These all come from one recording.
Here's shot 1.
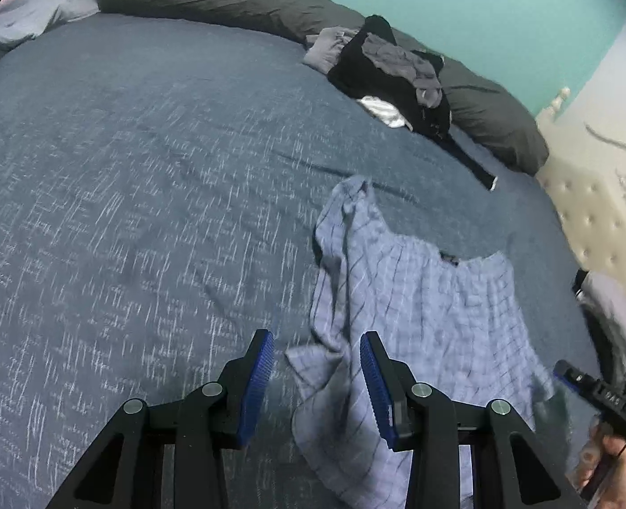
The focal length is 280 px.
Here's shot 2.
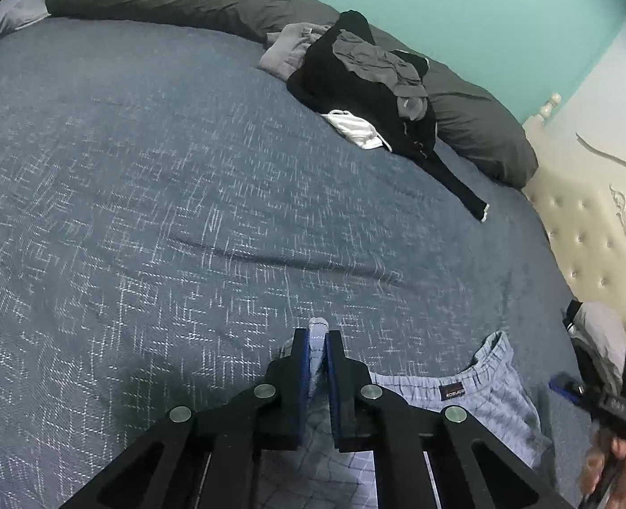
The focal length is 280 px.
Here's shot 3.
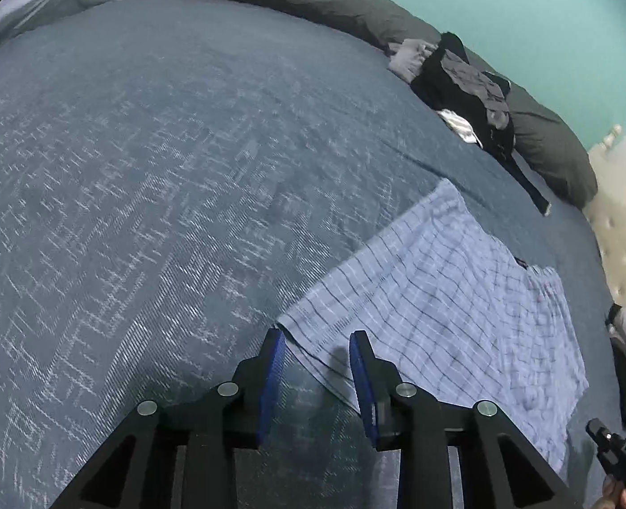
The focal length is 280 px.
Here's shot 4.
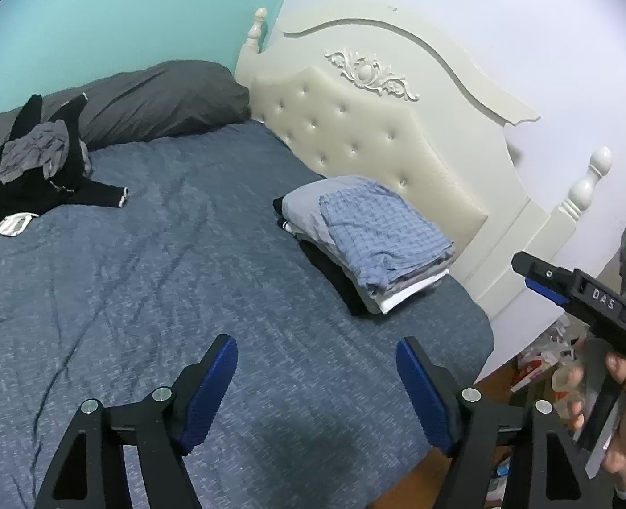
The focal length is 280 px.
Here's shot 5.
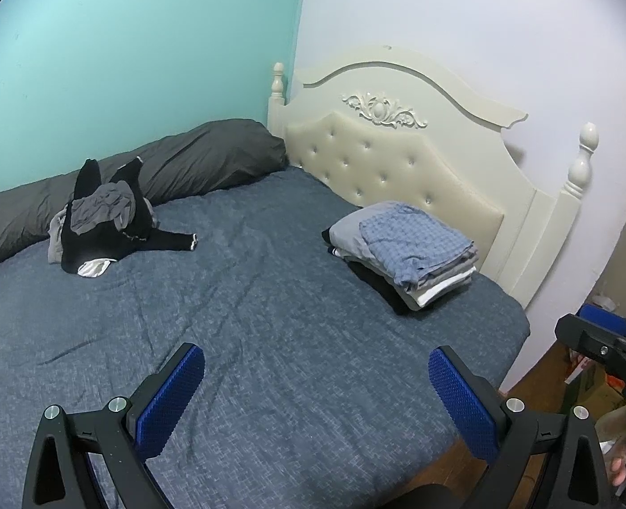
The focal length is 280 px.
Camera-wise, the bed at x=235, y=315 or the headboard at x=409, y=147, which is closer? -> bed
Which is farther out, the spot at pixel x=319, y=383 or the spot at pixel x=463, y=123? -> spot at pixel x=463, y=123
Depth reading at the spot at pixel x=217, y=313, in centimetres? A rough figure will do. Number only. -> 60
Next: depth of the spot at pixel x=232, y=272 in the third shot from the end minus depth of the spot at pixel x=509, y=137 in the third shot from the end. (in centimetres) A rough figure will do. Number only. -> -44
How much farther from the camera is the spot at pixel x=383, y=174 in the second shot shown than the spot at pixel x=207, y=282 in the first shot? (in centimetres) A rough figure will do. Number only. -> 21
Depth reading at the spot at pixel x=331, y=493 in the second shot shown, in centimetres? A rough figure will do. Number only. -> 11
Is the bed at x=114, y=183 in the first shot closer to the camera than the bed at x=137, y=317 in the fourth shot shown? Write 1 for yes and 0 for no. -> 1
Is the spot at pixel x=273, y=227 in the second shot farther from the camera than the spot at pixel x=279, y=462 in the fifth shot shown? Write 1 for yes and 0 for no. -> 0
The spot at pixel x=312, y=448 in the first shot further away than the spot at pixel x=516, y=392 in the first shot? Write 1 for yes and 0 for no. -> 0
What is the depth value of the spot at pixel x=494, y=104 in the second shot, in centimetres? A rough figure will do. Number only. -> 75
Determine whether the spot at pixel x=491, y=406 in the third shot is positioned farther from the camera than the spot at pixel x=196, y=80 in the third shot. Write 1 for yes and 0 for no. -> 0
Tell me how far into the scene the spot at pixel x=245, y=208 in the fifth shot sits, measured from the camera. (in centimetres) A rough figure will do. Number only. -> 103
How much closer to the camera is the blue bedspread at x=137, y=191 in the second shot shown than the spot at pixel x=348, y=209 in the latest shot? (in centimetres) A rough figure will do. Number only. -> 90
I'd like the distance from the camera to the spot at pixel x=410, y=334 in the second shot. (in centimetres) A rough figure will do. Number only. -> 22
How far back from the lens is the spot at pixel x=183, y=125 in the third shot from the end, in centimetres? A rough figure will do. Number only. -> 18
